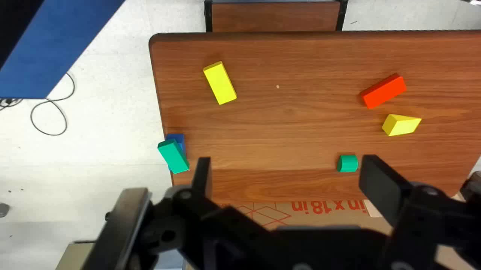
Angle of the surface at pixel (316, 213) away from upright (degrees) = 8
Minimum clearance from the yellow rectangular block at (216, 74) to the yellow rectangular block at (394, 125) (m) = 0.261
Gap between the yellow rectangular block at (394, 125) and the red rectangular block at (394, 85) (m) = 0.037
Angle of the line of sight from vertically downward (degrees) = 35
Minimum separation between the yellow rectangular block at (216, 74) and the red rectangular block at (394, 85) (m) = 0.201
